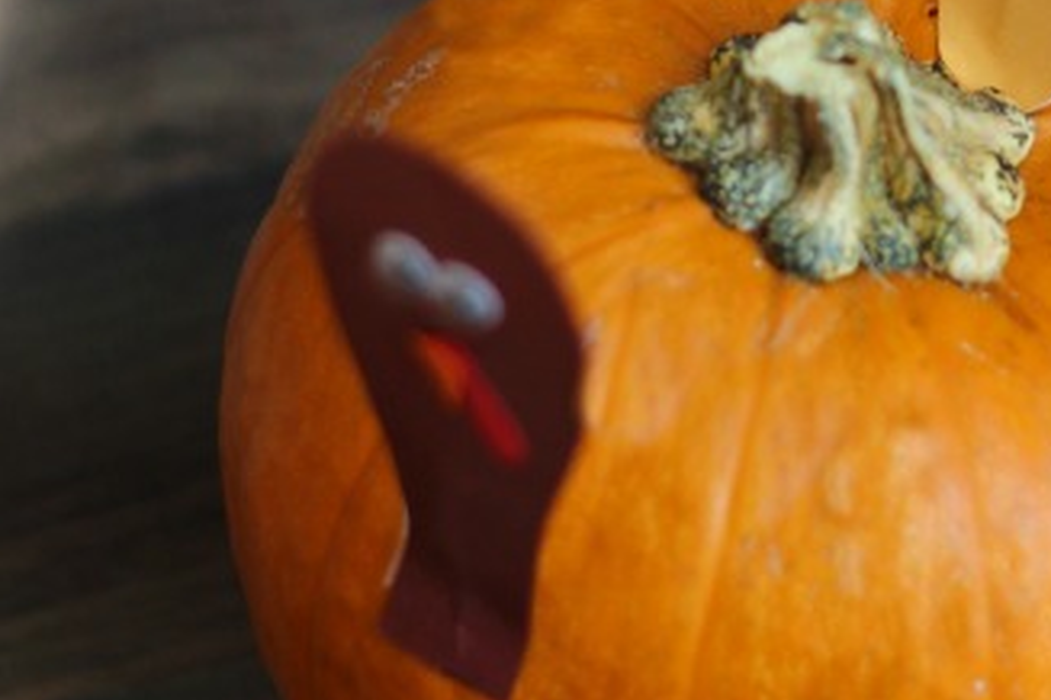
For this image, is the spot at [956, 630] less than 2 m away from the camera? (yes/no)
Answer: yes
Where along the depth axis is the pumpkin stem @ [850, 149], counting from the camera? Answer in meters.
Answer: Roughly 0.699 m.
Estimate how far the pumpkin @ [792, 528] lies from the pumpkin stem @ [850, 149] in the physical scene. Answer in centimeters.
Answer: Best guess: 5.6 cm.
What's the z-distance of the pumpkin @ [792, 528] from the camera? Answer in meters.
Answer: Its depth is about 0.689 m.
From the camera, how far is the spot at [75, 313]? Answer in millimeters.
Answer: Maybe 862 mm.
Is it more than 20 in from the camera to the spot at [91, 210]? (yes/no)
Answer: yes
